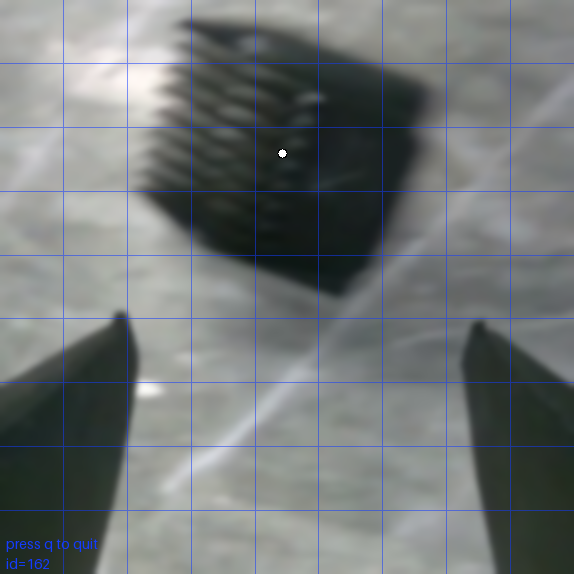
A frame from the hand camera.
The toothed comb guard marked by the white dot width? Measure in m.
0.054 m
